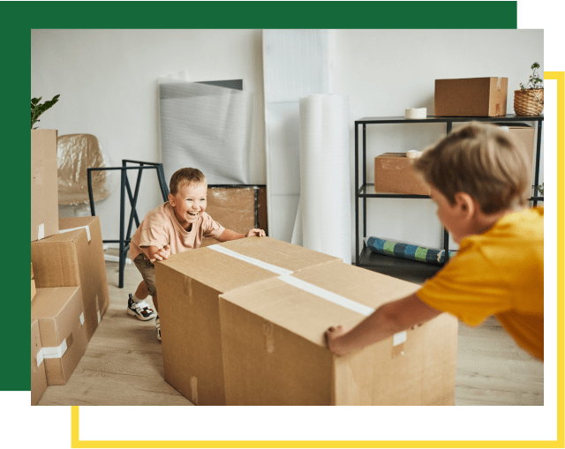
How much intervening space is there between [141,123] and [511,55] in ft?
7.75

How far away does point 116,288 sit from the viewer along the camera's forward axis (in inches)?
118

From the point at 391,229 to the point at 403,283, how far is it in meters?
2.01

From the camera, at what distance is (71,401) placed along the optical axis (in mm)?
1867

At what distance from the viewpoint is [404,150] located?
3.28 metres

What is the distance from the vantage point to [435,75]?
314 centimetres

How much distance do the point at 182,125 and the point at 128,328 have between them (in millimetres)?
1589

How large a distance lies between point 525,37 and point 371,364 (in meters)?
2.53

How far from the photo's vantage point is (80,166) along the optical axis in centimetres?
374

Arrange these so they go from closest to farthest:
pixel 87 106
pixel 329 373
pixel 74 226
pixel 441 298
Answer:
1. pixel 441 298
2. pixel 329 373
3. pixel 74 226
4. pixel 87 106

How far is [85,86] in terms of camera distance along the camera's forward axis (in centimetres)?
373

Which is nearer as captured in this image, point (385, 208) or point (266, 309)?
point (266, 309)

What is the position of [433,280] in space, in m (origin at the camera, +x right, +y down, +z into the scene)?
(0.25, 0.09, 0.89)

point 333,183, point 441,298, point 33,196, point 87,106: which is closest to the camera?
point 441,298

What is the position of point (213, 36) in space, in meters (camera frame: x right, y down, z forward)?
(-0.45, -1.21, 3.47)

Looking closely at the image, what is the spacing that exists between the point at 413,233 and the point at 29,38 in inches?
107

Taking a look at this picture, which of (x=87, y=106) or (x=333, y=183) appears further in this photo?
(x=87, y=106)

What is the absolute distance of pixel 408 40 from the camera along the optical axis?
10.3ft

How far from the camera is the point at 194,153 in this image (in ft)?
11.8

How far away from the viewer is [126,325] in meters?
2.49

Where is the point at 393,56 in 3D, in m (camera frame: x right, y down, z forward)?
(0.66, -1.00, 3.19)

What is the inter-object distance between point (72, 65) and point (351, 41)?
1.93 meters

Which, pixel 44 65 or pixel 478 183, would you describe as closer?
pixel 478 183
